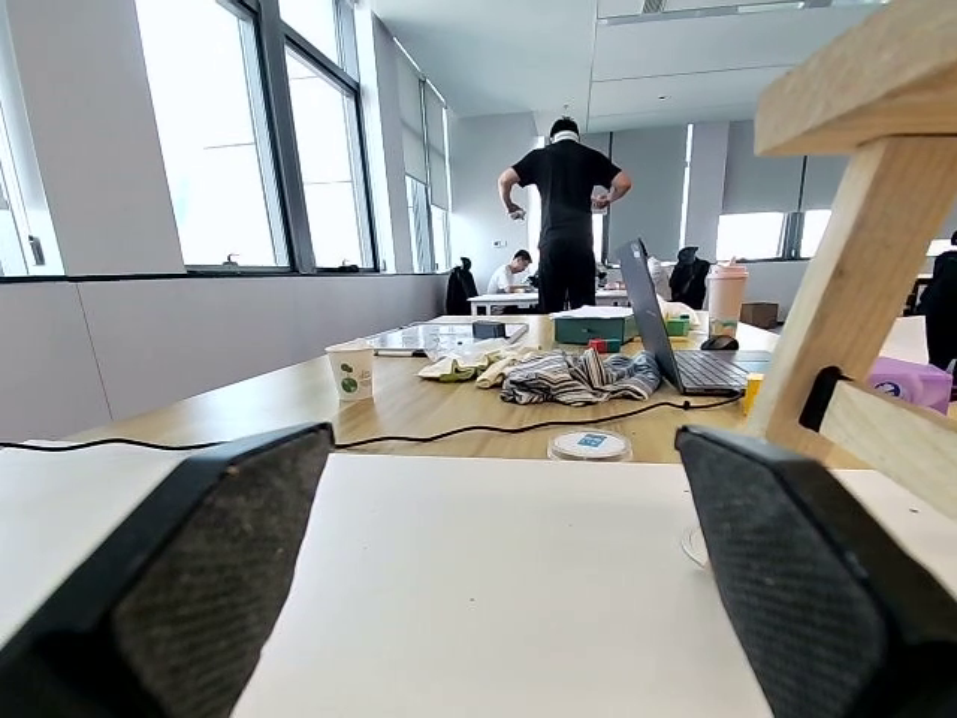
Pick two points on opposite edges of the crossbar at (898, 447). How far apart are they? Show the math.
Real size ≈ 2.6 cm
Edge pixels: (883, 473), (923, 410)
Size in pixels = sqrt((923 - 883)^2 + (473 - 410)^2) = 75 px
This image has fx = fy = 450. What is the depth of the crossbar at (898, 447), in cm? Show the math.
Depth = focal length * real size / size in pixels = 450 * 2.6 / 75 = 15.6 cm
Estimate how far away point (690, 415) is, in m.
0.576
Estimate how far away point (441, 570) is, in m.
0.272
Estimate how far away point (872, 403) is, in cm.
16.6
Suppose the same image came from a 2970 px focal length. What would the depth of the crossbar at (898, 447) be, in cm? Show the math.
Depth = focal length * real size / size in pixels = 2970 * 2.6 / 75 = 103.0 cm
